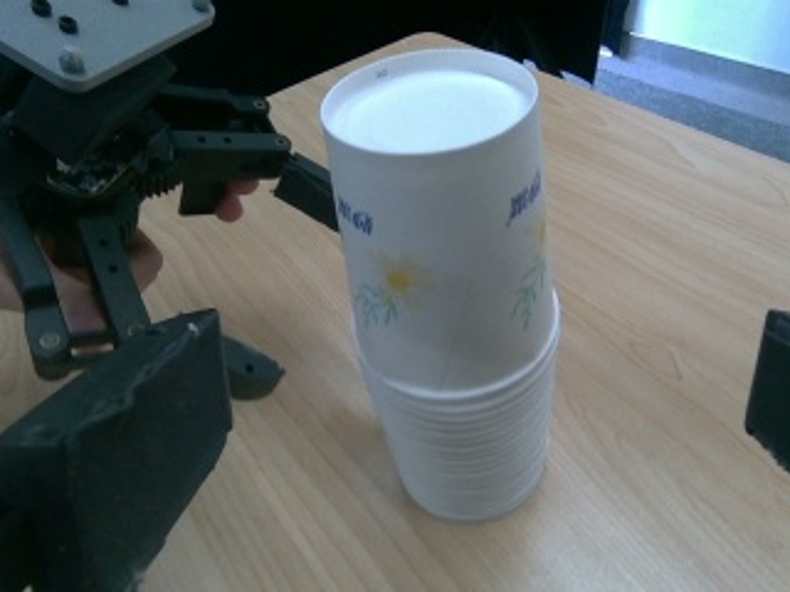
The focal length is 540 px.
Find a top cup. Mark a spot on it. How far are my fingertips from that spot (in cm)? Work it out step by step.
Where the fingertips would meet: pixel (480, 326), depth ≈ 11.2 cm
Top cup: pixel (430, 114), depth ≈ 12.8 cm
Ahead = object depth - fingertip depth = 12.8 - 11.2 = 1.6 cm
Right of the fingertips ≈ -1.1 cm
Down from the fingertips ≈ -5.0 cm
Distance = √(ahead² + right² + down²) = √(1.6² + (-1.1)² + (-5.0)²) = 5.4 cm
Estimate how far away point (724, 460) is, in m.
0.246
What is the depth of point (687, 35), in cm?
167.2
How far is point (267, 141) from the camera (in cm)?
22.5
